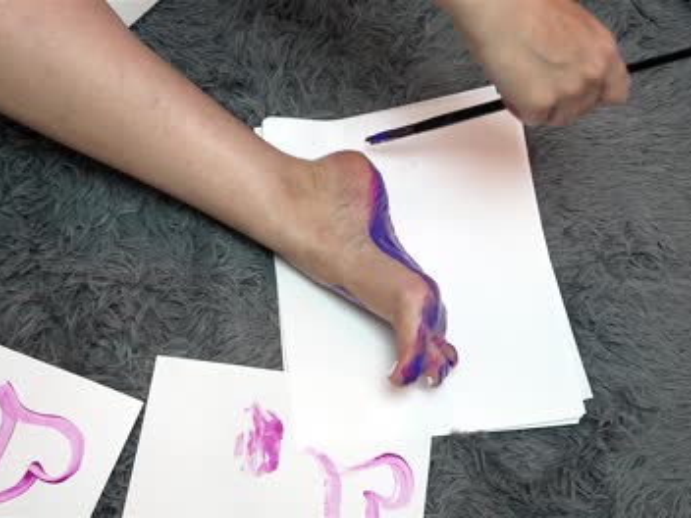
<question>Along the viewing direction, how far away is the blank white paper seen at (470,269)?</question>
<answer>46.1 inches</answer>
<question>Between the paintbrush seen at (501,104) and the point at (46,273), how far is it?</question>
<answer>16.0 inches</answer>
<question>Could you check if the paintbrush is closer to the camera than 30 inches?</question>
<answer>No</answer>
<question>What's the range from the camera to the point at (46,273)?</question>
<answer>46.8 inches</answer>
<question>What's the distance from my viewpoint to the point at (110,234)?</question>
<answer>47.3 inches</answer>
